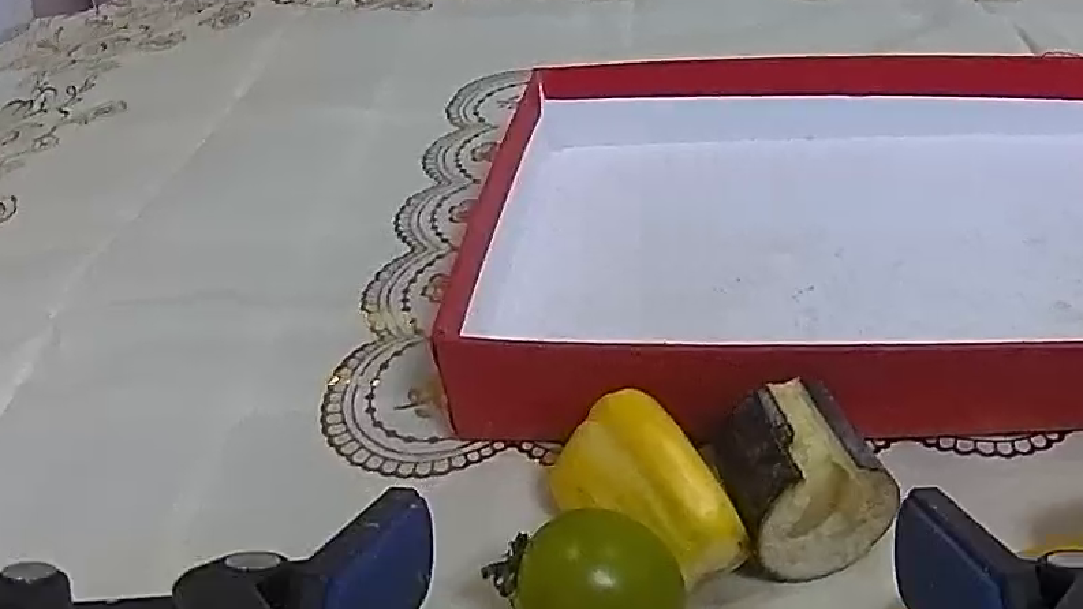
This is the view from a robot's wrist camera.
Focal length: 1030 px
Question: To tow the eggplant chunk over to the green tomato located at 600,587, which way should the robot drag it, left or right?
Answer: left

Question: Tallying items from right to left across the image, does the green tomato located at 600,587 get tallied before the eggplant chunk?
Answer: no

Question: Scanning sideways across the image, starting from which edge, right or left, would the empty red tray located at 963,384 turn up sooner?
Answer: right

